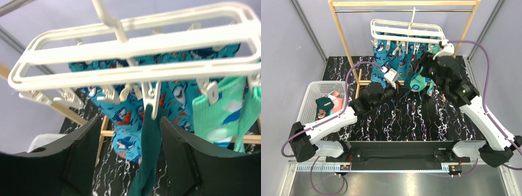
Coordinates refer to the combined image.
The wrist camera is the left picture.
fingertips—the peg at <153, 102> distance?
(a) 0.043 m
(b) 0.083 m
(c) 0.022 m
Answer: b
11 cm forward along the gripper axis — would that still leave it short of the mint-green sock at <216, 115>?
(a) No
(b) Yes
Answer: a
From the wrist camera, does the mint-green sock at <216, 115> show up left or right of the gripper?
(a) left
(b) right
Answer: b
